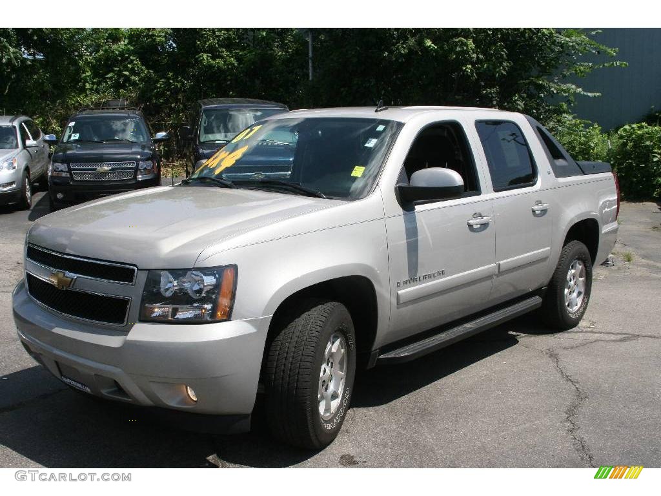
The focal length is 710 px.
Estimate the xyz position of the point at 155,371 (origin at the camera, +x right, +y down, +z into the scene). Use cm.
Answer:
(-81, 57, 330)

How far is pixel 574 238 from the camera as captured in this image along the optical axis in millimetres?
6477

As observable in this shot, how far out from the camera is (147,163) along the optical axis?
1216 centimetres

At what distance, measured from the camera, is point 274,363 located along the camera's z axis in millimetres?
3598

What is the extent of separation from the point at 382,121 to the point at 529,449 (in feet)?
7.32

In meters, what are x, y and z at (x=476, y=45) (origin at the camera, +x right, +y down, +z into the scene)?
(3.02, -4.18, 14.73)

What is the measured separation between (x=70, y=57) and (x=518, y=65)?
46.9 ft

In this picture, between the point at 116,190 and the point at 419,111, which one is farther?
the point at 116,190

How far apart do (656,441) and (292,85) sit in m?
19.5

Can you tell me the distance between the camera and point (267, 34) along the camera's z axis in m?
22.8

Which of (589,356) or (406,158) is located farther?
(589,356)

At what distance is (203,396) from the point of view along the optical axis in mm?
3367

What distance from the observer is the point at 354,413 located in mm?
4469

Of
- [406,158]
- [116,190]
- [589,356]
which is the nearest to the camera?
[406,158]

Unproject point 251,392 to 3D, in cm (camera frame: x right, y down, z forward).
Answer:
(-38, 70, 346)

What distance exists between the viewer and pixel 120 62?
2295 cm

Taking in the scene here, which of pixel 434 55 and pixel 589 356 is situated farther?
pixel 434 55

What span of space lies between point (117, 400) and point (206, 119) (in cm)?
1040

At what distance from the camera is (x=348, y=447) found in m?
3.99

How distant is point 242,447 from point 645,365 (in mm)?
3246

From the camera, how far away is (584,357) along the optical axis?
5.61 m

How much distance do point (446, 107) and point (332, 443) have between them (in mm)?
2599

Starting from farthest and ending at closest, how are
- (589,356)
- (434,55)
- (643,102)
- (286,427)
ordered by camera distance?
(643,102)
(434,55)
(589,356)
(286,427)
